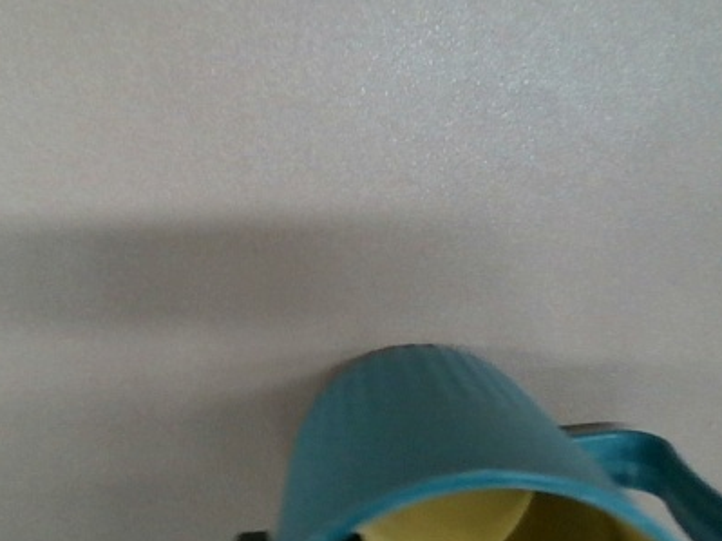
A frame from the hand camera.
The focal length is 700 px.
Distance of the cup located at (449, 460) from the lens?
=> Roughly 0.127 meters.
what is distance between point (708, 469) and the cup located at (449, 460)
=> Roughly 0.115 meters.
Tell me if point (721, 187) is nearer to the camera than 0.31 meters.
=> Yes.
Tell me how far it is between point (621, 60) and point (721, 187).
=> Roughly 0.043 meters.
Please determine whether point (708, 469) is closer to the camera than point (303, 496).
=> No.
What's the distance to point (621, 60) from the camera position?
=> Roughly 0.185 meters.
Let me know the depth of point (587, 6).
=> Roughly 0.183 meters.
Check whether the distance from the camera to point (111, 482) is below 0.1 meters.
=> No.
